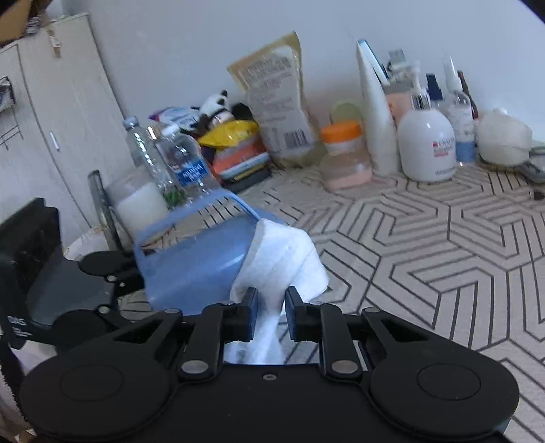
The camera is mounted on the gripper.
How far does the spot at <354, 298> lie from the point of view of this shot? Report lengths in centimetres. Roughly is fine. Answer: 18
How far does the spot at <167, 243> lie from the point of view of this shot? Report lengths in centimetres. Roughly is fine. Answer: 38
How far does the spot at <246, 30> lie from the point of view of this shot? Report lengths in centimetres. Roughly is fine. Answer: 44
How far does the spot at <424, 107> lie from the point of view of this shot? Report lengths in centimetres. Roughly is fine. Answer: 23
